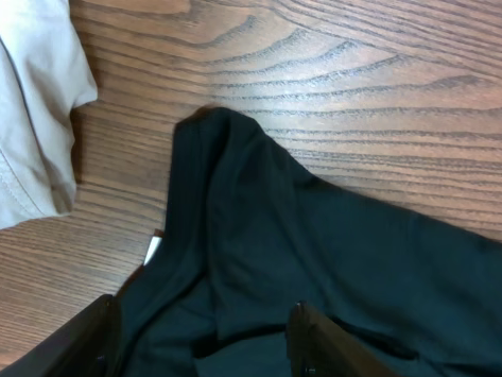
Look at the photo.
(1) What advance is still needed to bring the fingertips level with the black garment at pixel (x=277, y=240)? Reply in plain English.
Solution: The forward distance from the fingertips along the tool axis to the black garment at pixel (x=277, y=240) is 5.2 inches.
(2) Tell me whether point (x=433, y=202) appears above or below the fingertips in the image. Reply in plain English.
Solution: In the image, point (x=433, y=202) is above the fingertips.
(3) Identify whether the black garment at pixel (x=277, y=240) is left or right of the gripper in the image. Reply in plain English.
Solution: To grasp the black garment at pixel (x=277, y=240), the jaws have to slide right.
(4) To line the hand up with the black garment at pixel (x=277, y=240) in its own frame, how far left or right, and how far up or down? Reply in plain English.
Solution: The in-plane displacement from the gripper axis to the black garment at pixel (x=277, y=240) amounts to 2.0 inches to the right and 2.5 inches down.
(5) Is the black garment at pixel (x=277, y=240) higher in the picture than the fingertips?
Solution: Yes.
